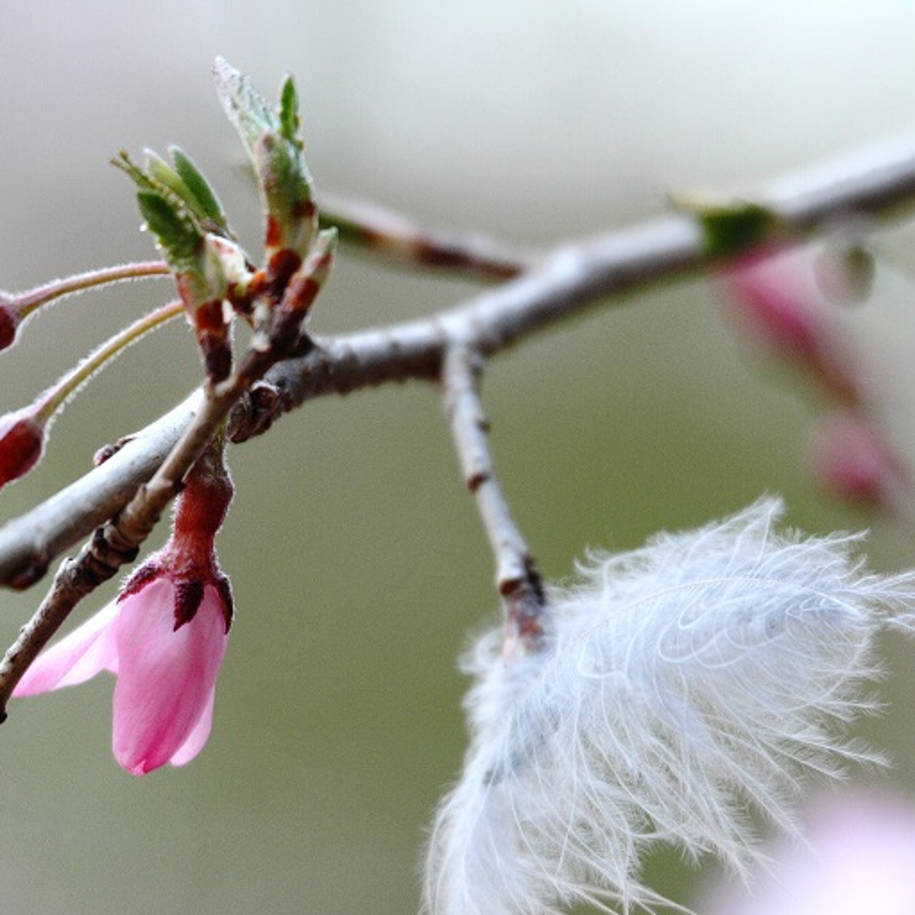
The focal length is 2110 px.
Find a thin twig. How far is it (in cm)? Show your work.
Pixel: (491, 493)
Opposite edges: (448, 350), (534, 643)
Size in pixels = √((534 - 448)² + (643 - 350)²) = 305 px
Actual size ≈ 1.7 cm
Distance from the camera = focal length × actual size / size in pixels = 2110 × 1.7 / 305 = 11.8 cm
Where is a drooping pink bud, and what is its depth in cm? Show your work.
Pixel: (156, 643)
Opposite edges: (117, 758), (217, 475)
Size in pixels = √((217 - 117)² + (758 - 475)²) = 300 px
Actual size ≈ 1.6 cm
Distance from the camera = focal length × actual size / size in pixels = 2110 × 1.6 / 300 = 11.3 cm
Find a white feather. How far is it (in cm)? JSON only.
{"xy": [650, 735], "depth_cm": 11.5}
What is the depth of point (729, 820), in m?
0.12
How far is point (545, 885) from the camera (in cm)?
11.3
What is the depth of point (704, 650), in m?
0.11
